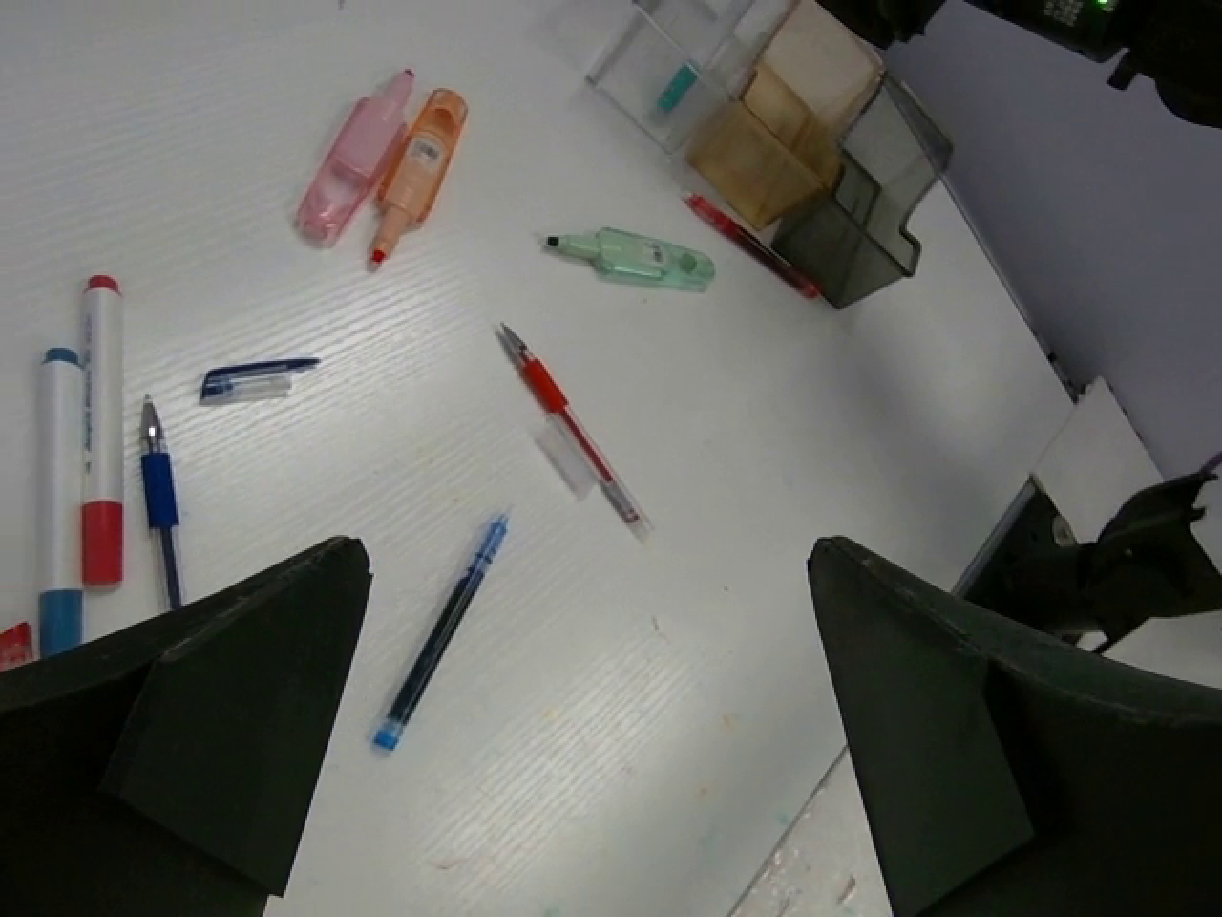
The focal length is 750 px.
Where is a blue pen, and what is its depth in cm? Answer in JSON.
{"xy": [409, 696], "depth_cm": 31.8}
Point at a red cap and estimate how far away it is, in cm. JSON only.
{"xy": [104, 514], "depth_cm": 27.6}
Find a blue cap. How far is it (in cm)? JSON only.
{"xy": [62, 621], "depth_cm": 26.2}
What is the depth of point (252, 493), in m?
0.31
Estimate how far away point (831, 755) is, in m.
0.44
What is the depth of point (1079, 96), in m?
0.62
